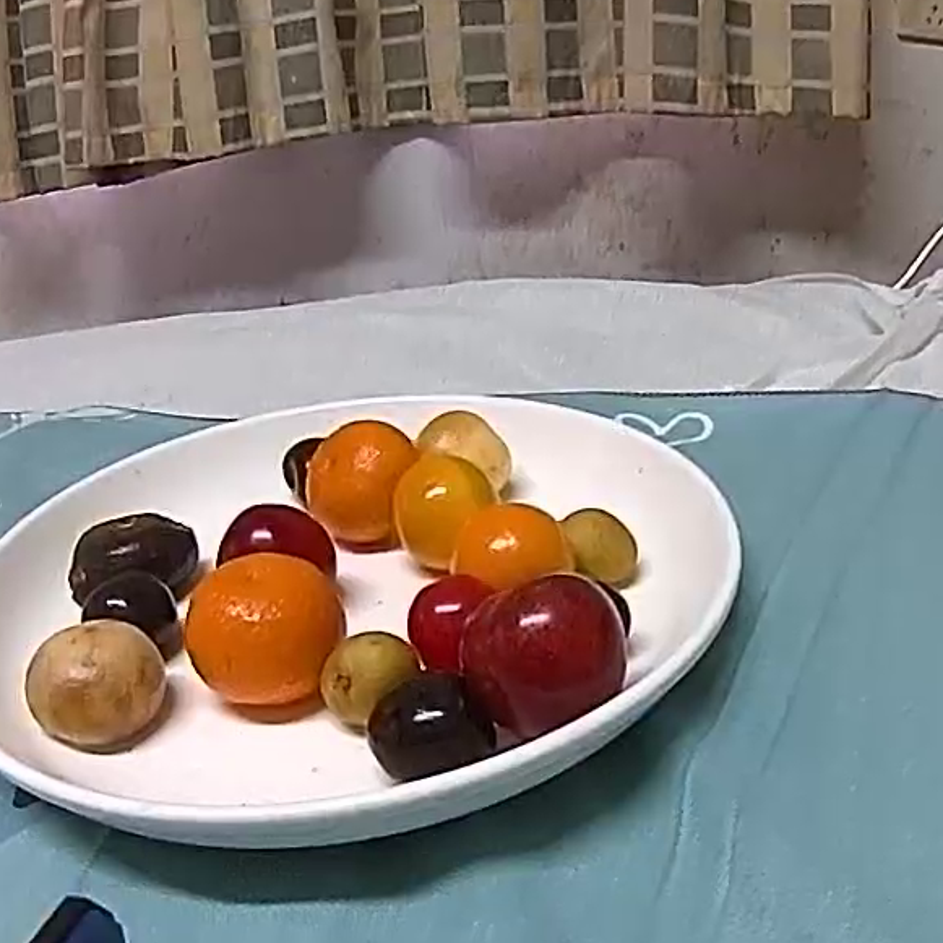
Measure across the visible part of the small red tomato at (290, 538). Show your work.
True span ≈ 3.5 cm
Endpoints: (226, 531), (334, 543)
Apparent span = √((334 - 226)² + (543 - 531)²) = 109 px
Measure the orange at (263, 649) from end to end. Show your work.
True span ≈ 4.4 cm
Endpoints: (263, 552), (263, 706)
Apparent span = 706 - 552 = 154 px
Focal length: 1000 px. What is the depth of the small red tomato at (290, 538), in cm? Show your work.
Depth = focal length × true span / apparent span = 1000 × 3.5 / 109 = 32.1 cm
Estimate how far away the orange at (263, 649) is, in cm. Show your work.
Depth = focal length × true span / apparent span = 1000 × 4.4 / 154 = 28.6 cm
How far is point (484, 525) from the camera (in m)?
0.302
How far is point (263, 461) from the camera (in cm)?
40.3
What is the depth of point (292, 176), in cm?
104.1
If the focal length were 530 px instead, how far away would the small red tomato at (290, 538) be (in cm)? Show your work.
Depth = focal length × true span / apparent span = 530 × 3.5 / 109 = 17.0 cm
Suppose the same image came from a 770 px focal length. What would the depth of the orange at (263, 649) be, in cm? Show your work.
Depth = focal length × true span / apparent span = 770 × 4.4 / 154 = 22.0 cm
